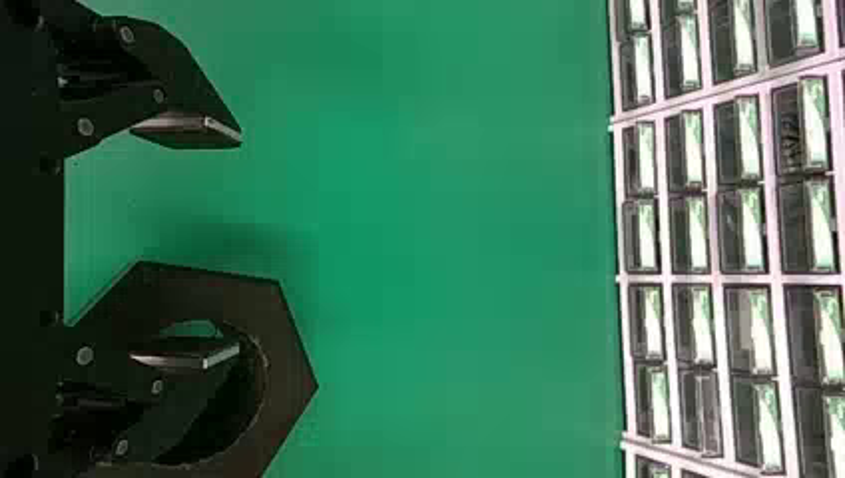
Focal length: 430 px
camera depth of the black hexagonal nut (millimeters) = 162
